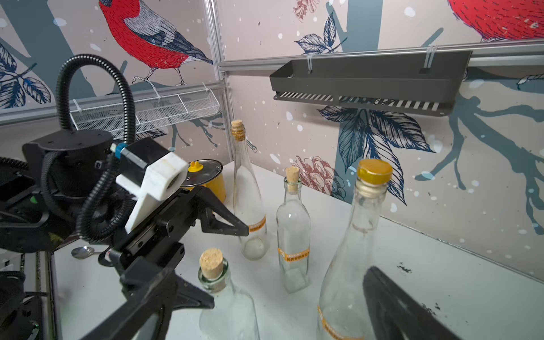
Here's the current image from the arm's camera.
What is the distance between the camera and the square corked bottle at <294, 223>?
0.332 metres.
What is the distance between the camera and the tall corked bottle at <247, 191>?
0.409 metres.
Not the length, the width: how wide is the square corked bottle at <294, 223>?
0.062 metres.
